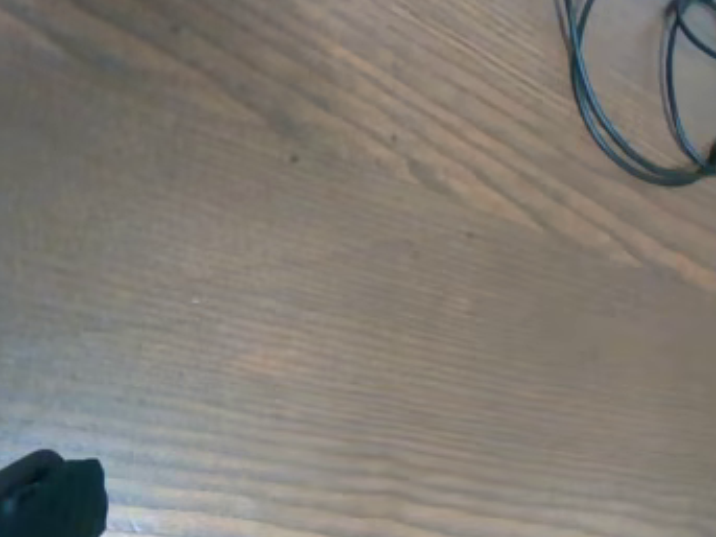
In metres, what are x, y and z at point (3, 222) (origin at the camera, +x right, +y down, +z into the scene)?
(-0.130, -0.017, 0.259)

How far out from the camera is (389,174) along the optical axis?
345mm

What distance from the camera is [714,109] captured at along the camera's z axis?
1.630 ft

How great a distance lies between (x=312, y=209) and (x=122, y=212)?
0.085 meters

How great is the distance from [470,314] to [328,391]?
0.305 feet

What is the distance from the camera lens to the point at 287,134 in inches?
12.48

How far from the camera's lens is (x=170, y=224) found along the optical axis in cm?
29.0

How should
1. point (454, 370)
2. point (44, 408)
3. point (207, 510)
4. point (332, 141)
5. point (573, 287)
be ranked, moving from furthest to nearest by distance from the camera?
point (573, 287)
point (454, 370)
point (332, 141)
point (207, 510)
point (44, 408)

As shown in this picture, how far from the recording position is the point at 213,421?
0.979 ft

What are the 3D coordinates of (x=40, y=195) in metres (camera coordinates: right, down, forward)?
(-0.120, -0.028, 0.265)

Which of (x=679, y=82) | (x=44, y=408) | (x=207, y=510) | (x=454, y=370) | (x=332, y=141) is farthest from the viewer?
(x=679, y=82)

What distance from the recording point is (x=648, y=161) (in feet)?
1.484

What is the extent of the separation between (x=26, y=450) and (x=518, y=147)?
0.286 meters

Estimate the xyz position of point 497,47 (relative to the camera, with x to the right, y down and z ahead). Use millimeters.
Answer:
(82, -129, 384)

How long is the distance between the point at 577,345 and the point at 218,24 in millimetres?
275

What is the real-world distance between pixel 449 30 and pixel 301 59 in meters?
0.095

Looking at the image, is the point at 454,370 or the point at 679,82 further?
the point at 679,82

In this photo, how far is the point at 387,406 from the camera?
1.124ft

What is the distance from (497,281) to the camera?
380 mm

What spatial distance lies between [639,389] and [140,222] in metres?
0.332

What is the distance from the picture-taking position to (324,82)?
0.327 m

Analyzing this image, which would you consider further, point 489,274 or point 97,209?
point 489,274
